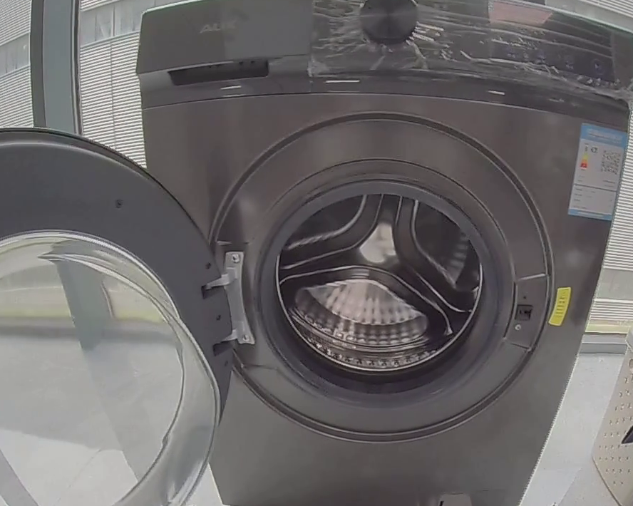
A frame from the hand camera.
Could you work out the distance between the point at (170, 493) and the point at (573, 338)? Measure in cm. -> 53.8cm
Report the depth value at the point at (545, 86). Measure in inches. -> 13.9in
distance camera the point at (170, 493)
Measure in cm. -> 31.5cm
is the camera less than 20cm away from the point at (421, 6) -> no
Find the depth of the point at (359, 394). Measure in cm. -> 50.9cm
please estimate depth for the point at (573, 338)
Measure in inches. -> 16.8in
